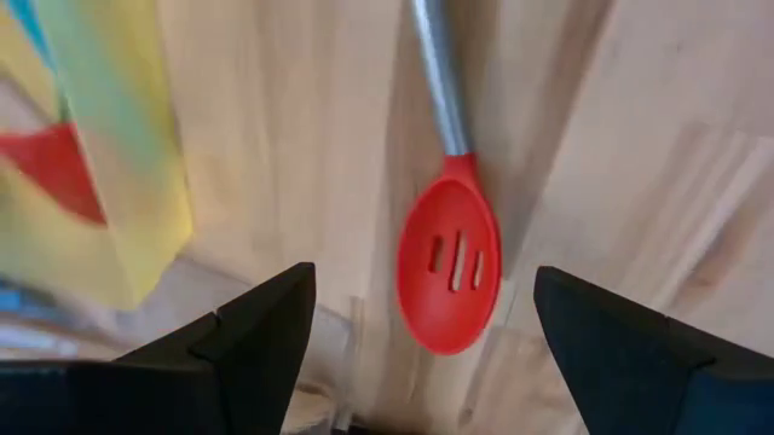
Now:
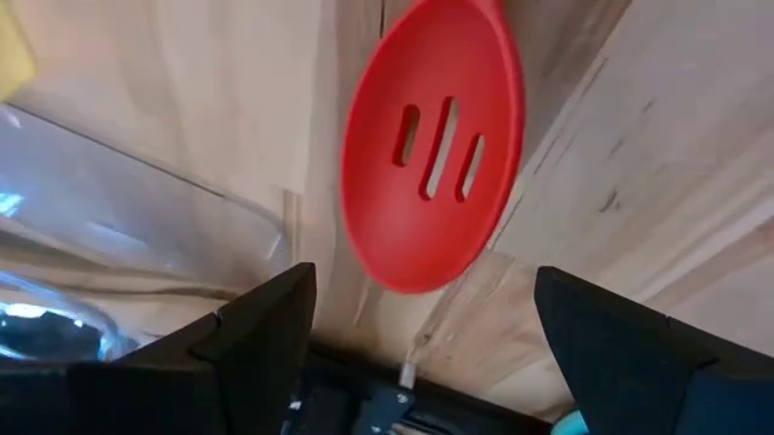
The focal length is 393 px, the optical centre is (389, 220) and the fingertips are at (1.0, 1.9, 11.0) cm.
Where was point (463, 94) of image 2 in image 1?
[466, 227]
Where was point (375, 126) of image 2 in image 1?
[416, 250]
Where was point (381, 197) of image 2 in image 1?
[424, 294]
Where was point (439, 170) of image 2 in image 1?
[459, 274]
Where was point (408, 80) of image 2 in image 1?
[434, 222]
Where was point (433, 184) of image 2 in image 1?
[456, 283]
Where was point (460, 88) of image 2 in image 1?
[464, 224]
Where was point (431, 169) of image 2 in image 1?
[453, 273]
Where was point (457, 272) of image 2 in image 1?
[477, 333]
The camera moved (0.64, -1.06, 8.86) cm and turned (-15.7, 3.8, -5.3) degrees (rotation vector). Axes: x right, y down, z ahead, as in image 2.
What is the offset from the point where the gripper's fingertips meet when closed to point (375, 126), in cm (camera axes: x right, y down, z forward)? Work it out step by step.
Match in image 1: (416, 250)
Lens distortion: small
Corrected for the turn = (416, 250) rotated by (15.7, -3.8, 5.3) degrees = (392, 143)
Parallax in x = 392 − 375 = 17 px
Pixels from centre = 392 − 389 = 3 px
Depth = (focal length × move right − pixels from centre × move ahead) / parallax = (393 × 0.64 − 3 × 8.86) / 17 = (251.52 − 26.58) / 17 = 224.94 / 17 = 13.2 cm
Right of the camera = (x − centre x) × depth / focal length = (375 − 389) × 13.2 / 393 = -0.5 cm
Down from the camera = (y − centre y) × depth / focal length = (126 − 220) × 13.2 / 393 = -3.2 cm
From the fingertips = (right, down, depth) − fingertips = (-0.5, -3.2, 13.2) − (1.0, 1.9, 11.0) = (-1.5, -5.1, 2.2) cm
Would the fingertips close on that exact spot? no
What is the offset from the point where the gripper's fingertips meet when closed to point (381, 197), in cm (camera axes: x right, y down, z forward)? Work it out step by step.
Match in image 1: (424, 294)
Lens distortion: small, but the shift is too small to rely on once the turn is undone
Depth by eye ≈ 14.7 cm
Right of the camera = (x − centre x) × depth / focal length = (381 − 389) × 14.7 / 393 = -0.3 cm
Down from the camera = (y − centre y) × depth / focal length = (197 − 220) × 14.7 / 393 = -0.9 cm
From the fingertips = (right, down, depth) − fingertips = (-0.3, -0.9, 14.7) − (1.0, 1.9, 11.0) = (-1.3, -2.8, 3.7) cm
Would the fingertips close on that exact spot? no
